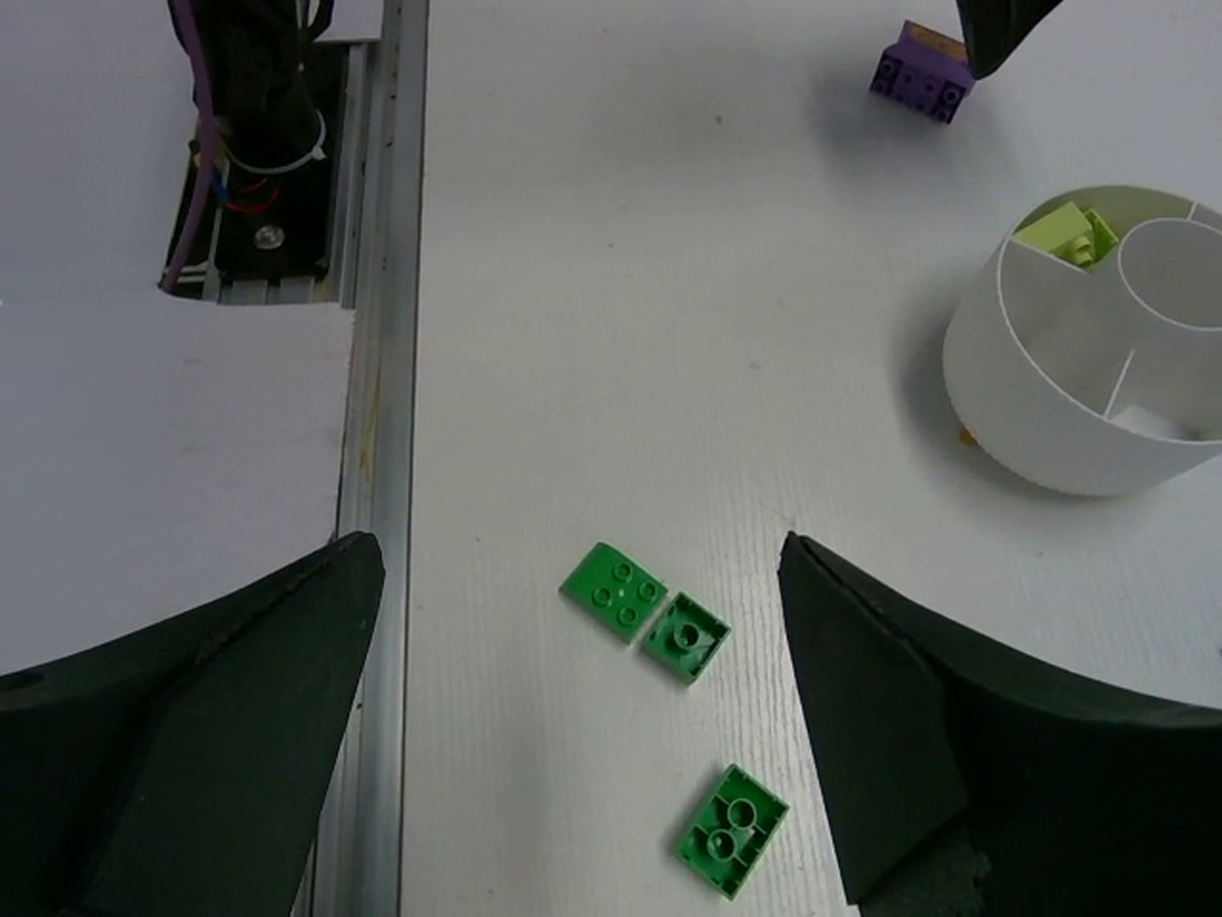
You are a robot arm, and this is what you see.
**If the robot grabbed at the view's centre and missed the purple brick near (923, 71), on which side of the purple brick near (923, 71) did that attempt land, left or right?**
left

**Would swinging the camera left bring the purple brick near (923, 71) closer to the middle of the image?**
no

